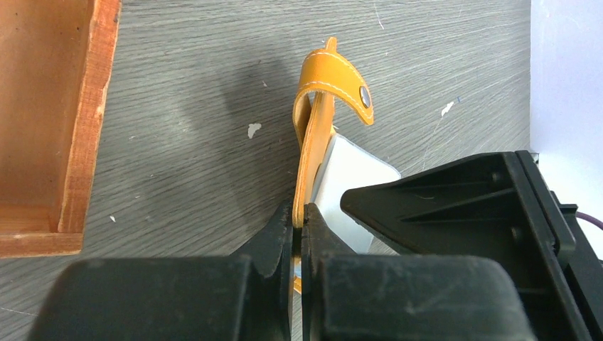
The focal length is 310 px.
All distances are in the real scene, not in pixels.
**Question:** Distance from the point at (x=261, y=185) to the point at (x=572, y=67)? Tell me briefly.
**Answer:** About 54.3 cm, straight-line.

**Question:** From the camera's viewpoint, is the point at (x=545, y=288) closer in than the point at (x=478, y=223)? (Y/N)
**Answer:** Y

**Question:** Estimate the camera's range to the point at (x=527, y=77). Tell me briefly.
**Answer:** Roughly 47.6 cm from the viewpoint.

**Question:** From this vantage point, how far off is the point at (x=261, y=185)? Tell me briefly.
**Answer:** It's roughly 18.3 cm from the lens.

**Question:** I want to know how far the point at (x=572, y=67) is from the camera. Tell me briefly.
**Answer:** The point at (x=572, y=67) sits about 46.1 cm away.

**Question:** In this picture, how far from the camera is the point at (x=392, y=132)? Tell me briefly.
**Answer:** Maybe 26.2 cm.

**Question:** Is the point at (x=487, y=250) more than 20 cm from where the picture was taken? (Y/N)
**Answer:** N

